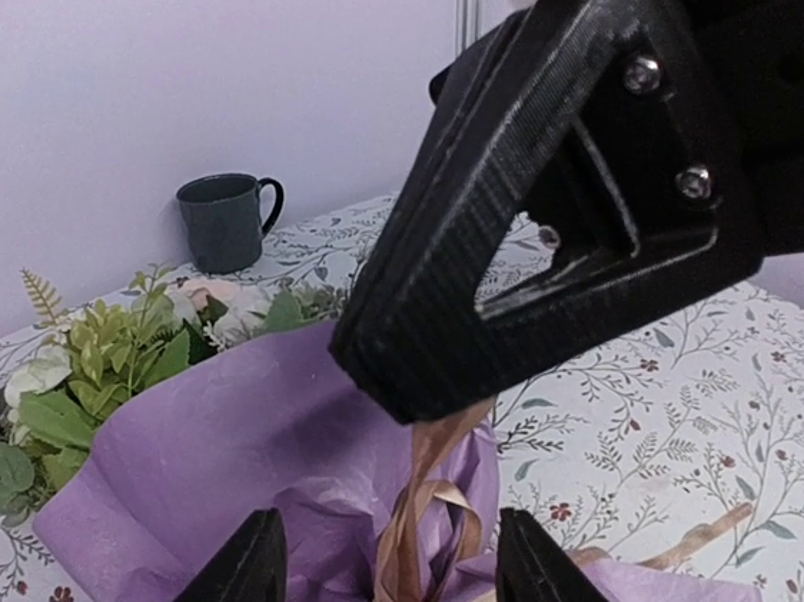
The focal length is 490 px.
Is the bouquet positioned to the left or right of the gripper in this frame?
left
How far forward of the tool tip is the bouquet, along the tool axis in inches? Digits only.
3.7
